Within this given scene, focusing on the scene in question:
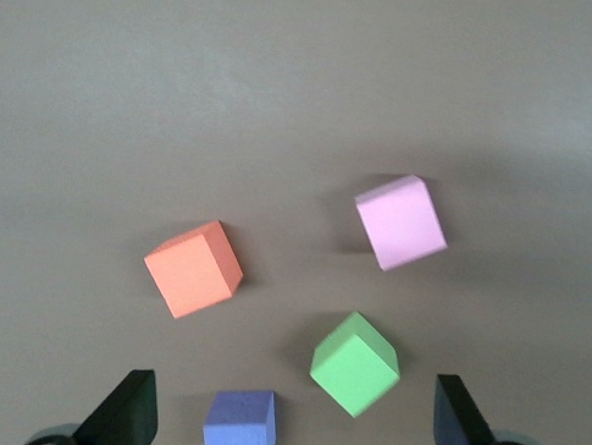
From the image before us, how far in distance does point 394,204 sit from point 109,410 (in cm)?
31.3

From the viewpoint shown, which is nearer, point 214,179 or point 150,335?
point 214,179

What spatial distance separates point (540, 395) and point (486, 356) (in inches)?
3.02

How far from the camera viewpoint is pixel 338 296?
1.607 ft

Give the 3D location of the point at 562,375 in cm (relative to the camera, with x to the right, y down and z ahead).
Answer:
(28.5, 16.4, 48.7)

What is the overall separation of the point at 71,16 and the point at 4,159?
6.18 inches

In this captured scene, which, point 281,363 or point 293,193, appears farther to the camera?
point 281,363

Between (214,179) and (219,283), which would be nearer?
(219,283)

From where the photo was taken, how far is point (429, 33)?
42.9 cm

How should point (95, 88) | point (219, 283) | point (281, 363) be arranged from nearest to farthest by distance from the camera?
point (219, 283) < point (95, 88) < point (281, 363)

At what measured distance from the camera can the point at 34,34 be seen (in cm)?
46.0

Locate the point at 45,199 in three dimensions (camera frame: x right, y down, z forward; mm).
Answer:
(-253, -23, 494)

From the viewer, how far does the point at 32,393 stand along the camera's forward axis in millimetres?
542

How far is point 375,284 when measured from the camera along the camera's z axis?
19.03 inches

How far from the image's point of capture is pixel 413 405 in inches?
20.01

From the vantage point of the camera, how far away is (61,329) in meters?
0.52

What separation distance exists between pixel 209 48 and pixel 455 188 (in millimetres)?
272

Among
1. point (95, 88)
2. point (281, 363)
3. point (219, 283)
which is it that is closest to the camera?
point (219, 283)

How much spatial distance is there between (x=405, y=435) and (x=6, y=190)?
1.623ft

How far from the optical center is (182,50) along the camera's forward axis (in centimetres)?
45.1

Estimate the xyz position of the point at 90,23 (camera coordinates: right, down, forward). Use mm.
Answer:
(-192, -187, 453)

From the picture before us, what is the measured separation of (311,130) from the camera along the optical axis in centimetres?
45.7

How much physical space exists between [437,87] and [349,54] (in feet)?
0.29
